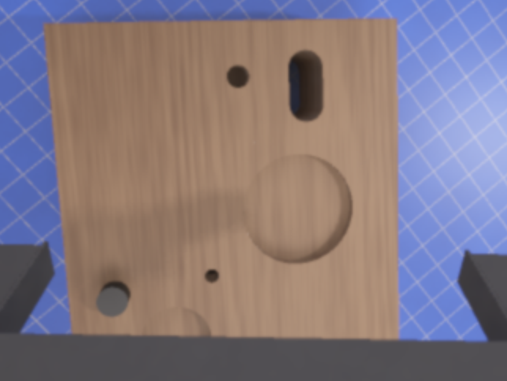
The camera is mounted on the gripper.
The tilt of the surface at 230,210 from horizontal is 0 degrees.
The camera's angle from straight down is 13 degrees.
